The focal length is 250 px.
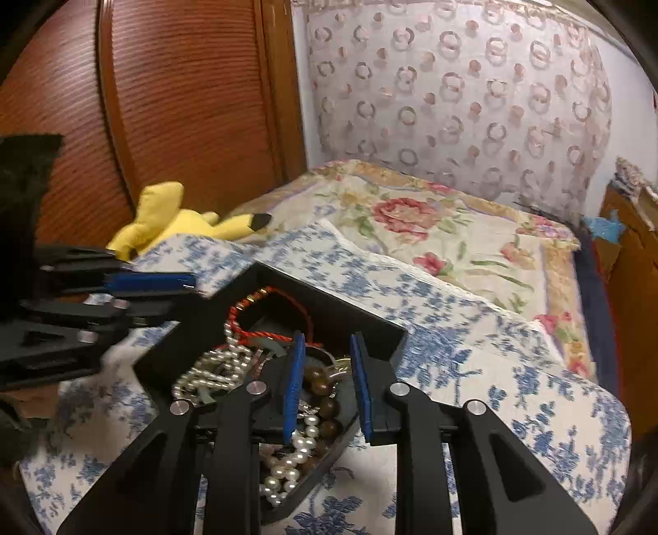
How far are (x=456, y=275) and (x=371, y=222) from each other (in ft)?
1.16

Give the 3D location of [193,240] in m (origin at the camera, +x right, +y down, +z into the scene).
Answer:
(-0.204, -0.057, 0.343)

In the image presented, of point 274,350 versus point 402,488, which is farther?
point 274,350

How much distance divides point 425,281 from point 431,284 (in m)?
0.02

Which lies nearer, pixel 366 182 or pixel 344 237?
pixel 344 237

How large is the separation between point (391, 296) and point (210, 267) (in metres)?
0.41

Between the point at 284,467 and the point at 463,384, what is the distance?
135 mm

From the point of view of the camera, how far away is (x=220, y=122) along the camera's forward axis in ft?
2.60

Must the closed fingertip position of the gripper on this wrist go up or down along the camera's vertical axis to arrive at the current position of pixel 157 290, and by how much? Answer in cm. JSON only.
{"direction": "up", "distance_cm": 3.0}

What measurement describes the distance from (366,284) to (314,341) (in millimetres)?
404

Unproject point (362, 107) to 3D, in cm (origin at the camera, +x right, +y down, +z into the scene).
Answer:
(26.5, -128.2, 158.4)

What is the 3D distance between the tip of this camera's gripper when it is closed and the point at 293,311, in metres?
0.07

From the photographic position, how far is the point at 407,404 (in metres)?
0.07

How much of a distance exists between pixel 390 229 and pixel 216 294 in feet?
2.39

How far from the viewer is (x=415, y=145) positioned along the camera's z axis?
1588 millimetres

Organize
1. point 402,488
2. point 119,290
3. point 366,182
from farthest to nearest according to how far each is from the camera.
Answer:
point 366,182 → point 119,290 → point 402,488

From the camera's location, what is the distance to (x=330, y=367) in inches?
6.53

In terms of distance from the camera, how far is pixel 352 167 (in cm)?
115.7

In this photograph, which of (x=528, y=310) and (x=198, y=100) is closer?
(x=528, y=310)

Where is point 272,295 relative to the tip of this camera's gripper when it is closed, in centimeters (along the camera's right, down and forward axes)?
(-4.4, -2.2, 6.6)

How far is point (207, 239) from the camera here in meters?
0.35

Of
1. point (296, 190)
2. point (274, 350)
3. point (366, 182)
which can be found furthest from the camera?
point (366, 182)

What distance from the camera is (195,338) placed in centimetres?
16.3

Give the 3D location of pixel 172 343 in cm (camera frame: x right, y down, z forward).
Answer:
(-10.7, 4.5, 14.6)

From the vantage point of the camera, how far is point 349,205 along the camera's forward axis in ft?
3.15

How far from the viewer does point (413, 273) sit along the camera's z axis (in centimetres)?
62.8

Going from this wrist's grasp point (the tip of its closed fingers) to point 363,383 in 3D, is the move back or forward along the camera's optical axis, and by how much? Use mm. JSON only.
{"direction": "back", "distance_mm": 46}
